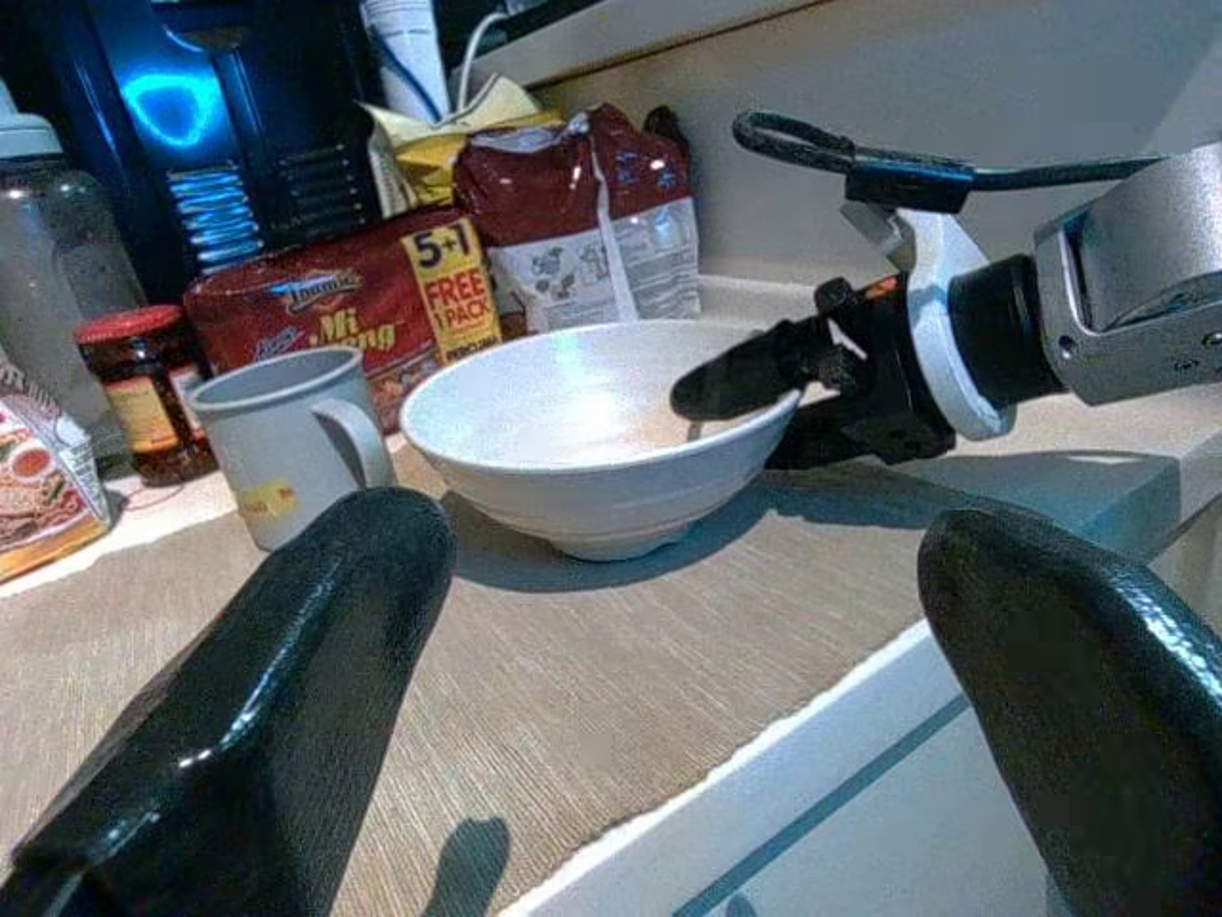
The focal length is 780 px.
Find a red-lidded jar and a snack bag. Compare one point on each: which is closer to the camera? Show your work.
Red-lidded jar: at (142, 352), depth ~ 45.5 cm
Snack bag: at (583, 214), depth ~ 50.6 cm
Compare the depths: 45.5 < 50.6
Closer: red-lidded jar
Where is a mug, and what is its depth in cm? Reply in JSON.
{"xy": [291, 428], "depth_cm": 32.6}
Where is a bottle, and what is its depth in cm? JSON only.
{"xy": [65, 268], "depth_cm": 47.4}
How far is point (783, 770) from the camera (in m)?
0.215
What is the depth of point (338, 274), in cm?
45.3
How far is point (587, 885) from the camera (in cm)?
18.5
